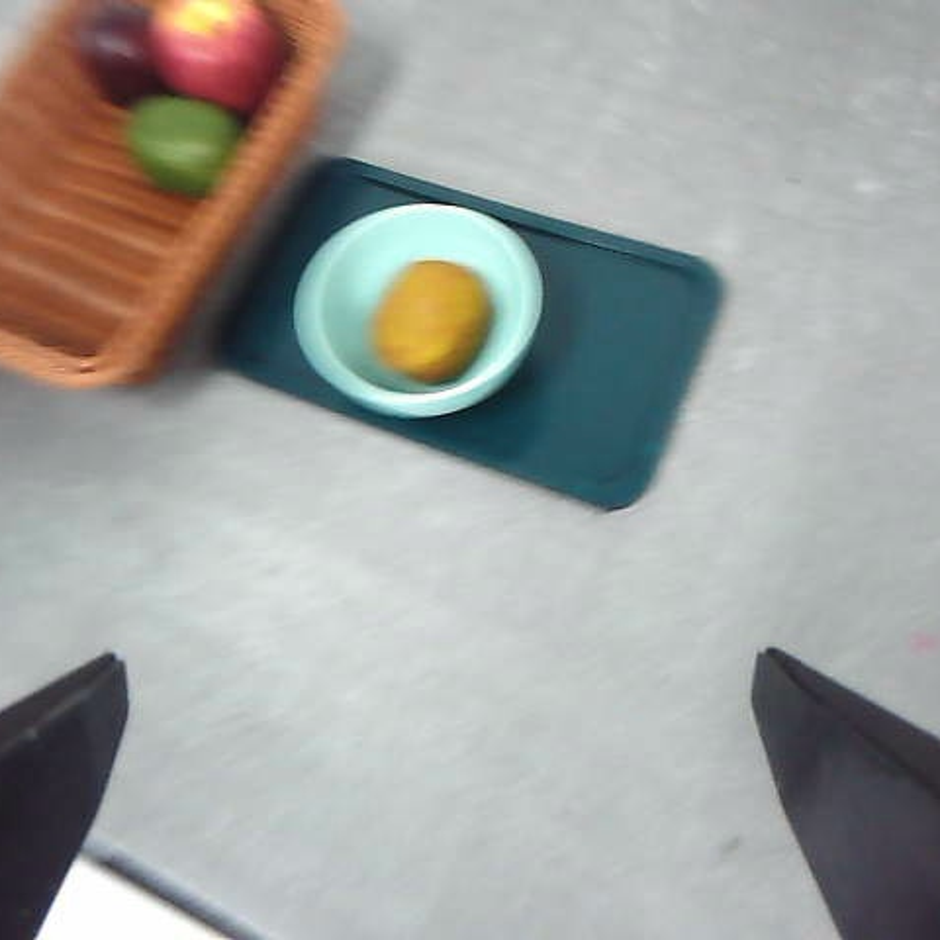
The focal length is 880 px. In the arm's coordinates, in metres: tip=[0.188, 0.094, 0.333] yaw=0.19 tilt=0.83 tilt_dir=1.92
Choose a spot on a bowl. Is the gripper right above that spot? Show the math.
Bowl: at (343, 310)
Going straight down, the gripper lands at: (552, 824)
Error right in the image ≈ -0.098 m
Error up in the image ≈ 0.257 m
Image right, in the arm's axes = (cos(yaw), sin(yaw)) = (cos(0.19), sin(0.19)) = (0.982, 0.189)
Image up, in the arm's axes = (-sin(yaw), cos(yaw)) = (-0.189, 0.982)
Move = error right × image right + error up × image up = -0.098 × (0.982, 0.189) + 0.257 × (-0.189, 0.982) = (-0.145, 0.234) m
New position = tip + move = (0.188, 0.094) + (-0.145, 0.234) = (0.043, 0.328) m
Distance to move = √((-0.145)² + 0.234²) = 0.275 m
Lined up (within 0.02 m)? 0.275 ≥ 0.02, so no
